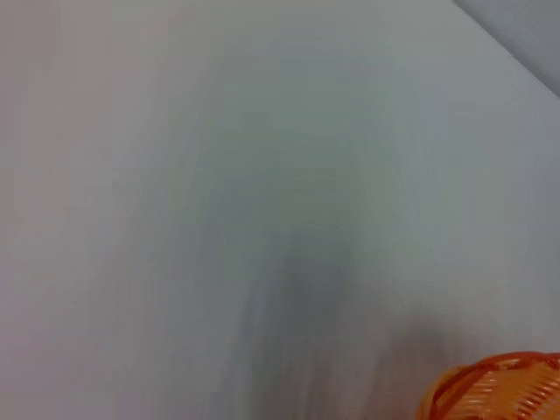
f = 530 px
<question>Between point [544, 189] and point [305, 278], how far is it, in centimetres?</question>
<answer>25.7 centimetres</answer>
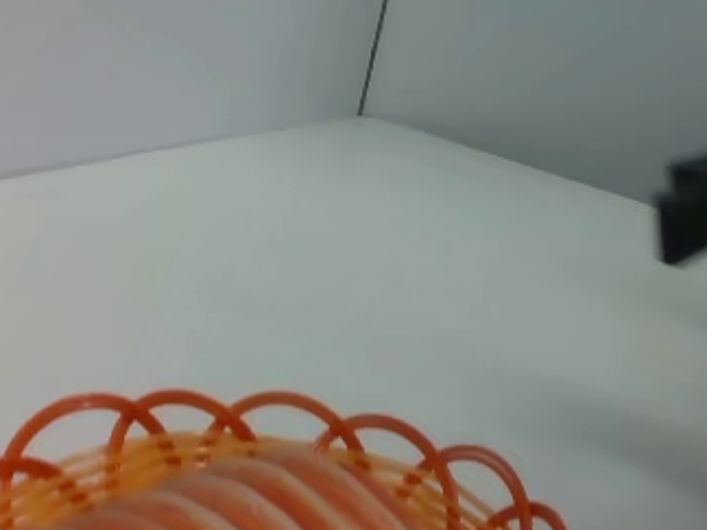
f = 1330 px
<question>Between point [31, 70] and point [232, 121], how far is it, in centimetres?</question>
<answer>18.3 centimetres</answer>
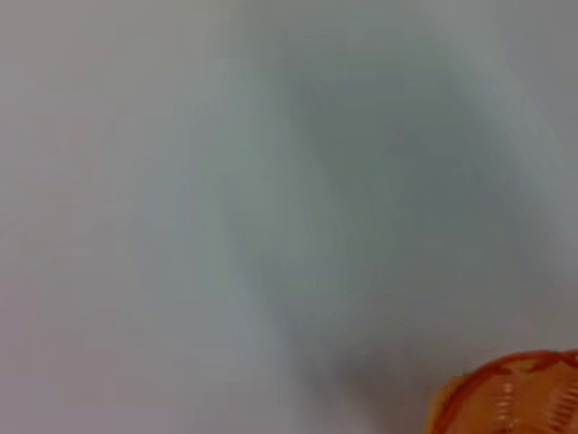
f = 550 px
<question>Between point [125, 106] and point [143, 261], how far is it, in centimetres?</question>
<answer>7.6 centimetres</answer>
